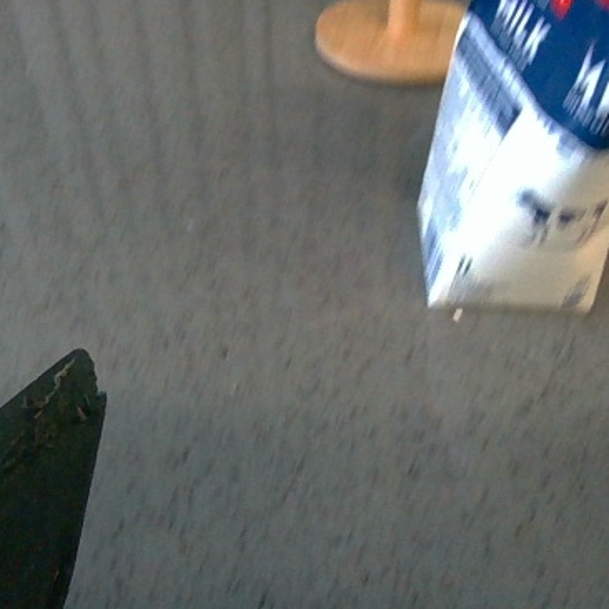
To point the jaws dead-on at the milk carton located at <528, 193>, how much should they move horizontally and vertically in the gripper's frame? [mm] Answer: Right by 71 mm, then down by 40 mm
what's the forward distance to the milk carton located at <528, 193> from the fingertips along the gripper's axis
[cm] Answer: 12.9 cm
